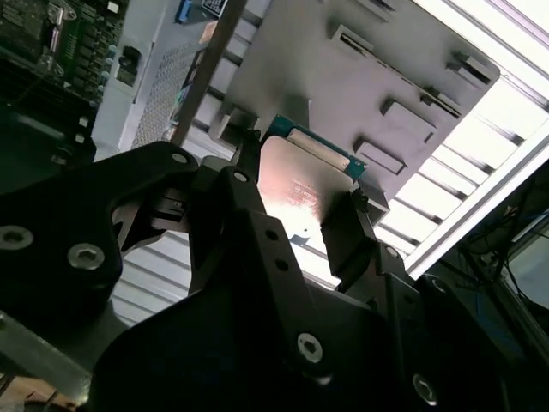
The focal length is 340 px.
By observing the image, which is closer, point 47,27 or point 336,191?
point 336,191

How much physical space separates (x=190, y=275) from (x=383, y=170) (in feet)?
0.99

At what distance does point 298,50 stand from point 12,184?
0.904 feet

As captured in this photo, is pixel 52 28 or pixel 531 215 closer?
pixel 52 28

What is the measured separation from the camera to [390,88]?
33.1 centimetres

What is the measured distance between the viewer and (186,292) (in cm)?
50.5

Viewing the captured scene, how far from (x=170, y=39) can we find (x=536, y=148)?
380mm

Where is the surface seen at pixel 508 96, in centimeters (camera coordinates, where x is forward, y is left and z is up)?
(33.3, -23.3, 10.7)

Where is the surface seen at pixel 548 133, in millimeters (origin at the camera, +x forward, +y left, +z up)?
(350, -286, 74)

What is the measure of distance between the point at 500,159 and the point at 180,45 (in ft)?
1.13

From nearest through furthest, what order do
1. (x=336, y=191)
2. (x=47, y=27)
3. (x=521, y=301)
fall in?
(x=336, y=191)
(x=47, y=27)
(x=521, y=301)

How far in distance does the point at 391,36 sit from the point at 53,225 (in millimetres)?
325

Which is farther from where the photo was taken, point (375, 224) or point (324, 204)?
point (375, 224)

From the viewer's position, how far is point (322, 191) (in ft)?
0.50

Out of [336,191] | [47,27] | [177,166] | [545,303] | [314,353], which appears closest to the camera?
[314,353]

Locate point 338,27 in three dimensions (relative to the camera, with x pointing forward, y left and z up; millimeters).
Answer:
(286, -55, 149)

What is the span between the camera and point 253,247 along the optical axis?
0.08 m

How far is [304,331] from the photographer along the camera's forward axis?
0.209 ft

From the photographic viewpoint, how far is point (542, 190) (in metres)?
1.21

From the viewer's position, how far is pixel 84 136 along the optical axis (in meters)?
0.35

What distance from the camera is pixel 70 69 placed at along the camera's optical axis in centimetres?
32.7

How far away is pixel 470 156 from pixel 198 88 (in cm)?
29.7

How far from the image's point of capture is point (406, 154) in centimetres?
36.4
